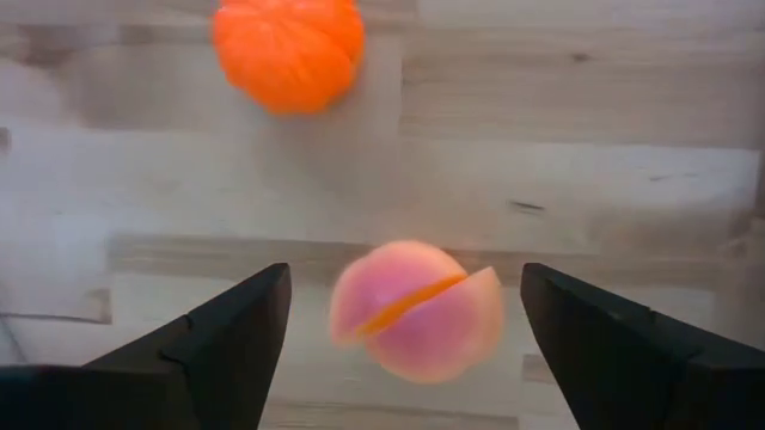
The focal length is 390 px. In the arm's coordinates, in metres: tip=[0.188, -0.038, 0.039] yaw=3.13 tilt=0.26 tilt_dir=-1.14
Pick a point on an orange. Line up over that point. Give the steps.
Orange: at (289, 51)
Where the gripper would land: (421, 245)
Offset right in the image ≈ -0.042 m
Offset up in the image ≈ 0.067 m
Image right, in the arm's axes = (cos(yaw), sin(yaw)) = (cos(3.13), sin(3.13)) = (-1.000, 0.012)
Image up, in the arm's axes = (-sin(yaw), cos(yaw)) = (-0.012, -1.000)
Move = offset right × image right + offset up × image up = -0.042 × (-1.000, 0.012) + 0.067 × (-0.012, -1.000) = (0.041, -0.068) m
Goal = tip + move = (0.188, -0.038) + (0.041, -0.068) = (0.229, -0.106) m
Length of the move = √(0.041² + (-0.068)²) = 0.079 m
Lined up before the move (within 0.02 m)? 0.079 ≥ 0.02, so no
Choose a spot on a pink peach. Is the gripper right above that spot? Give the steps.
Pink peach: at (417, 312)
Where the gripper would land: (421, 245)
Offset right in the image ≈ -0.001 m
Offset up in the image ≈ -0.024 m
Image right, in the arm's axes = (cos(yaw), sin(yaw)) = (cos(3.13), sin(3.13)) = (-1.000, 0.012)
Image up, in the arm's axes = (-sin(yaw), cos(yaw)) = (-0.012, -1.000)
Move = offset right × image right + offset up × image up = -0.001 × (-1.000, 0.012) + (-0.024) × (-0.012, -1.000) = (0.001, 0.024) m
Goal = tip + move = (0.188, -0.038) + (0.001, 0.024) = (0.189, -0.014) m
Length of the move = √(0.001² + 0.024²) = 0.024 m
Lined up (within 0.02 m)? 0.024 ≥ 0.02, so no
